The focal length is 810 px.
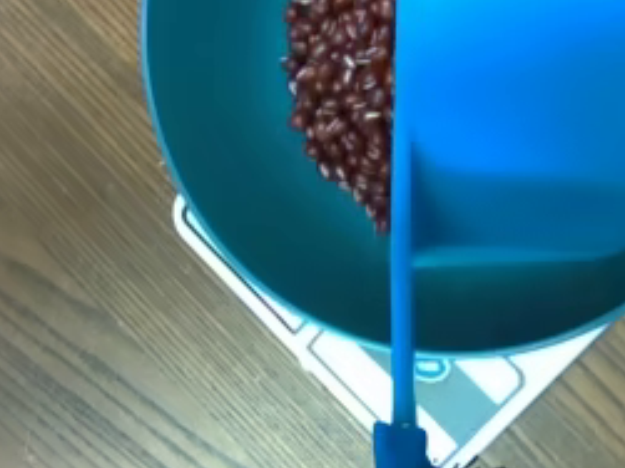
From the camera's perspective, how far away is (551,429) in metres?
0.291

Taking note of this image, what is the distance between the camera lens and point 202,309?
351 mm

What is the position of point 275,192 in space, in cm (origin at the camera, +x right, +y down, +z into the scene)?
(-1.1, -1.3, 25.4)

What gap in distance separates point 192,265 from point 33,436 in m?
0.120

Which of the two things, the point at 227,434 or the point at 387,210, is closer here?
the point at 387,210

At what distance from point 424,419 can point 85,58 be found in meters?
0.212

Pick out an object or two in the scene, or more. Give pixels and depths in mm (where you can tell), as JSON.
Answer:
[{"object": "bowl", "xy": [200, 58], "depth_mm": 245}, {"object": "tipped scoop", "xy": [561, 8]}]

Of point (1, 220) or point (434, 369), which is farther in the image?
point (1, 220)

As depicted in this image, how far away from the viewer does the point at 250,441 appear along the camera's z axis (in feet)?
1.135

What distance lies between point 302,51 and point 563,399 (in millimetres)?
156

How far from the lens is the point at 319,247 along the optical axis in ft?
0.809

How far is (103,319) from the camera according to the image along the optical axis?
0.372m

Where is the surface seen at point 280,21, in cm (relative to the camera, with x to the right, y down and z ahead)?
(-1.0, -7.0, 26.7)

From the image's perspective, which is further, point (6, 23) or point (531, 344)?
point (6, 23)

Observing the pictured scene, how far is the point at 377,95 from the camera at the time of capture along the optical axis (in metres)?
0.250

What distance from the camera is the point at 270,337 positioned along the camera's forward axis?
338mm

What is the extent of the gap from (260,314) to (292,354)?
0.021 metres

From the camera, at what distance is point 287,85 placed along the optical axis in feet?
0.884
